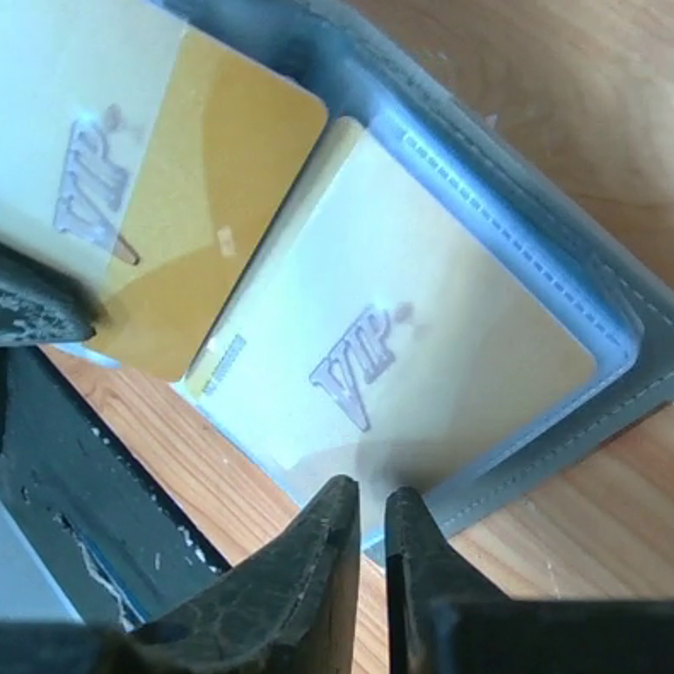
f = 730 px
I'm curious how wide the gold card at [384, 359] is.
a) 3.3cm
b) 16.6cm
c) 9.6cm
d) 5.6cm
d)

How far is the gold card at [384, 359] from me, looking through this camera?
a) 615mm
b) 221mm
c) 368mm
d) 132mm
d)

